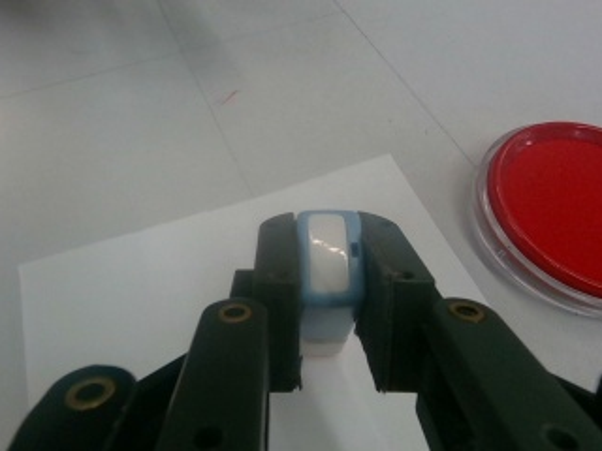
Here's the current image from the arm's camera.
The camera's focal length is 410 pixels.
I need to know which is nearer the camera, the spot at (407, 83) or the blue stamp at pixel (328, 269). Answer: the blue stamp at pixel (328, 269)
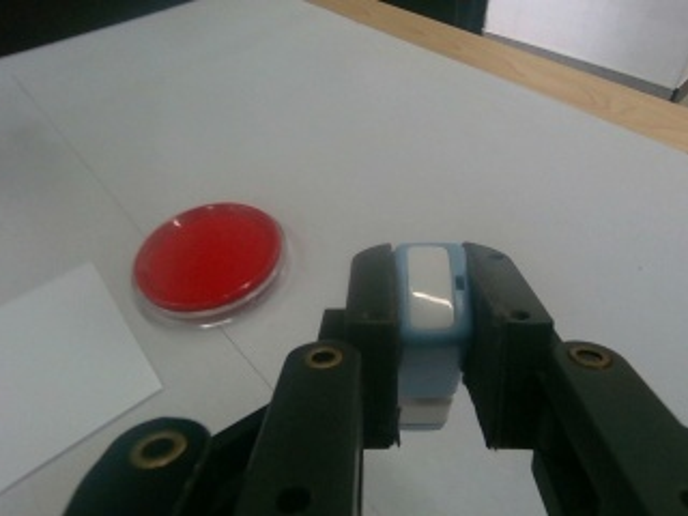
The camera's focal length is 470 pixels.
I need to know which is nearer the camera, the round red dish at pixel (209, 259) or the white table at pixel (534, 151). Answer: the round red dish
